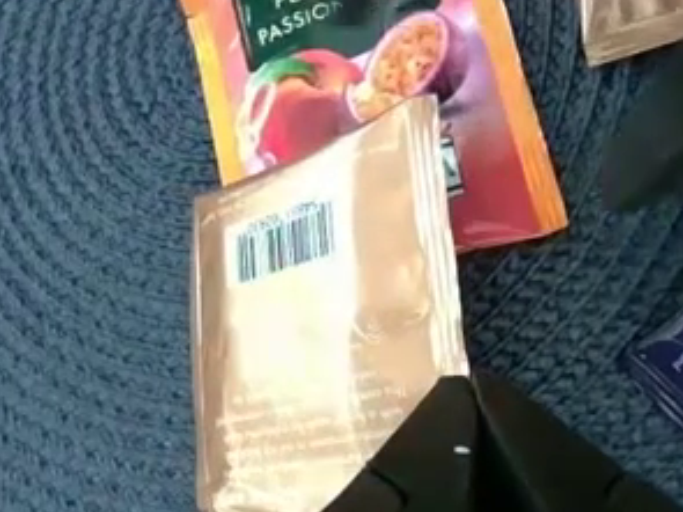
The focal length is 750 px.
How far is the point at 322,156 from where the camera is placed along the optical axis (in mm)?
140

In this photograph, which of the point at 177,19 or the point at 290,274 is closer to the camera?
the point at 290,274

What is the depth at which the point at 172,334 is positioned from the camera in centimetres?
15.8

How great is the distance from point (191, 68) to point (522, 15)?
0.07 m

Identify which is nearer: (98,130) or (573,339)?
(573,339)

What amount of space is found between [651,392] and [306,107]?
3.45 inches

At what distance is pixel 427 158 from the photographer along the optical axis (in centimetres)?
12.8

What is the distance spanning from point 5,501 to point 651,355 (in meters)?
0.14

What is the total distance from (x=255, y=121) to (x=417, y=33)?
0.125ft

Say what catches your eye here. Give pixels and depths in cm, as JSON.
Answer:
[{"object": "orange-red sachet", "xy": [376, 56], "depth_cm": 15.6}, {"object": "beige sachet", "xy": [327, 334], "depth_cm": 12.8}]

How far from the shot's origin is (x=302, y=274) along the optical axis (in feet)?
0.44

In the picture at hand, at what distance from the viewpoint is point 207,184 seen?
16.3 cm

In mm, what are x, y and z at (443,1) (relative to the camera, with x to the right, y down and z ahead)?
(21, -52, 154)

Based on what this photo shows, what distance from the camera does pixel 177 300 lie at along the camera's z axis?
160 mm

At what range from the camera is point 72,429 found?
0.16 metres

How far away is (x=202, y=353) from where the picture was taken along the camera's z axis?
0.14 meters

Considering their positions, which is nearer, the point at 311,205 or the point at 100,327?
the point at 311,205

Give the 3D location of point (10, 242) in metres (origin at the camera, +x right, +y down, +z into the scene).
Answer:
(-0.075, -0.003, 0.175)
